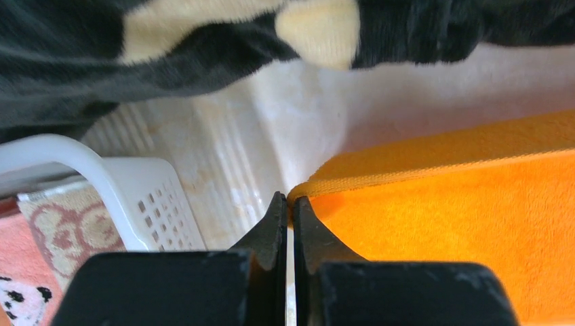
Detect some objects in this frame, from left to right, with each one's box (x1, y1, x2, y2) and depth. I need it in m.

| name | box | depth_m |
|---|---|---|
| white plastic basket | [0, 134, 205, 251] | 0.181 |
| pink towel | [0, 214, 62, 325] | 0.235 |
| beige patterned towel | [18, 177, 125, 290] | 0.202 |

